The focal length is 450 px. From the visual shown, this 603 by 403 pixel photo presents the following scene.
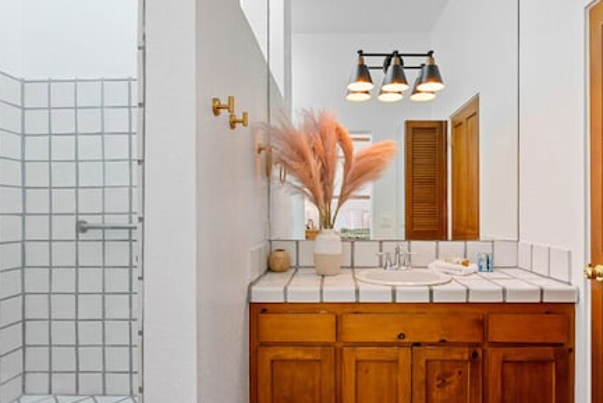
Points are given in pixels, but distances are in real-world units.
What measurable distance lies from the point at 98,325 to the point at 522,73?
8.72 feet

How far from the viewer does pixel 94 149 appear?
244 centimetres

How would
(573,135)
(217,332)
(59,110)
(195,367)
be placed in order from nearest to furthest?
(195,367)
(217,332)
(573,135)
(59,110)

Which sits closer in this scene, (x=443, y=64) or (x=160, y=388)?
(x=160, y=388)

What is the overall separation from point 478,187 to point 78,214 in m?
2.22

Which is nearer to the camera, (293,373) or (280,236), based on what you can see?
(293,373)

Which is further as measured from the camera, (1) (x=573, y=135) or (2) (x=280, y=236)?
(2) (x=280, y=236)

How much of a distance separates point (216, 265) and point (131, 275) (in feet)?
3.66

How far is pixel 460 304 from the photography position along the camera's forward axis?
79.9 inches

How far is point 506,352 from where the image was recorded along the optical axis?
6.59 ft

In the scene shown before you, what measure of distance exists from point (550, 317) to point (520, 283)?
0.19 m

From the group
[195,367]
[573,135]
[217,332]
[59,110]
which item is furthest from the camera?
[59,110]

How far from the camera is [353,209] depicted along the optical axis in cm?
261

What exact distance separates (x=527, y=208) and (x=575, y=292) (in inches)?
22.6

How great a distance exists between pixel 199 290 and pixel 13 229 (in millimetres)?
1551

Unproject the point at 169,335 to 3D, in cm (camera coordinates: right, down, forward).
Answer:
(-36, 37, 126)

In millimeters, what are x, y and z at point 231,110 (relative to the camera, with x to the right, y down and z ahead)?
(-236, -310, 1583)

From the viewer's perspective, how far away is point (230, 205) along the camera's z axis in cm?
173

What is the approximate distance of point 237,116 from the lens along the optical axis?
6.21ft

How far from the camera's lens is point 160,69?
4.19 ft

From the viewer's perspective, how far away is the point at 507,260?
253 centimetres

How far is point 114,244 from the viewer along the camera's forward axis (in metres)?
2.47

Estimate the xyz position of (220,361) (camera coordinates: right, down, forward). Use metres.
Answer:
(-0.27, 0.55, 1.55)
